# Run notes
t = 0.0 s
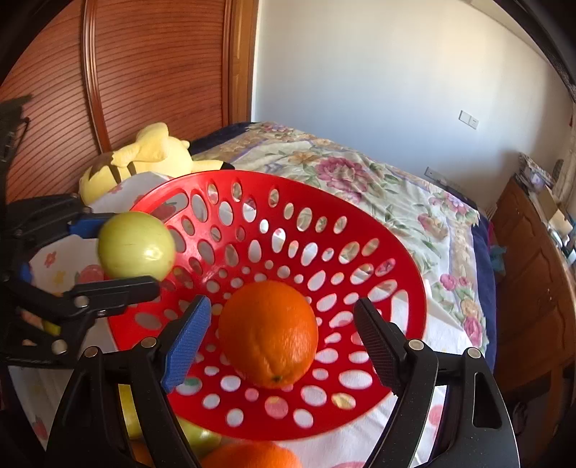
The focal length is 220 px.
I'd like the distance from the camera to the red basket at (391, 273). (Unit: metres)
0.17 m
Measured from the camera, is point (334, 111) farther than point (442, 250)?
yes
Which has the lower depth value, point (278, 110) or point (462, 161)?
point (462, 161)
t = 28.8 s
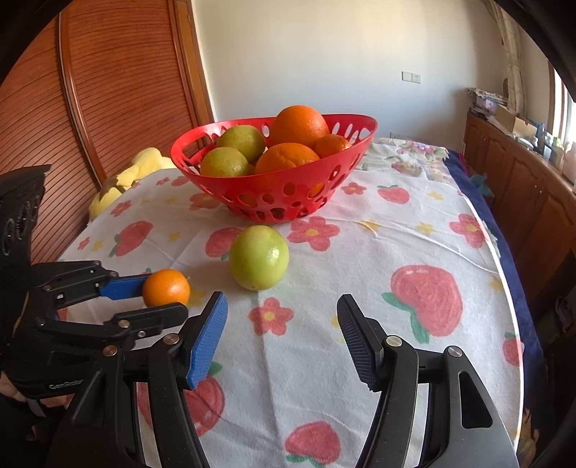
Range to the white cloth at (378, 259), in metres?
0.20 m
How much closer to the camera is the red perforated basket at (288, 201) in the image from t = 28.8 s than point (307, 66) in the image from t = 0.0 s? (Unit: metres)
1.27 m
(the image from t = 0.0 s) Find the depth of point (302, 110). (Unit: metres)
1.80 m
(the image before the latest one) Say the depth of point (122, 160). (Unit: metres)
0.49 m
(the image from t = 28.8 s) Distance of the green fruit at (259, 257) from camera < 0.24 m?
yes
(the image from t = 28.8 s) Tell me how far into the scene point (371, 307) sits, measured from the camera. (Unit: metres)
0.17 m
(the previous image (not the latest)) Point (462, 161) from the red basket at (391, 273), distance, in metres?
1.92 m
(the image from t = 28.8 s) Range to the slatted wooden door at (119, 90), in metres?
0.60 m
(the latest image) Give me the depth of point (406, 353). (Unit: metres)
0.06 m
